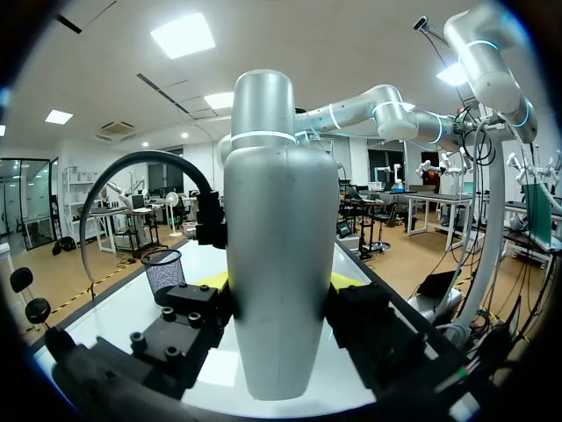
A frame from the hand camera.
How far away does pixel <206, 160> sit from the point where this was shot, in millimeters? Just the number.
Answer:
5188
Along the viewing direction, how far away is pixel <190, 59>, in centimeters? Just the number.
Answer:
157
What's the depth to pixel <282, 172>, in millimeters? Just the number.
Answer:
69
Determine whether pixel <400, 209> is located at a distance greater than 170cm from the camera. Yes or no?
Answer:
yes
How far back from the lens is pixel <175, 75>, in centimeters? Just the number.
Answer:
180
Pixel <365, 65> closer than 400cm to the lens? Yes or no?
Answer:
yes
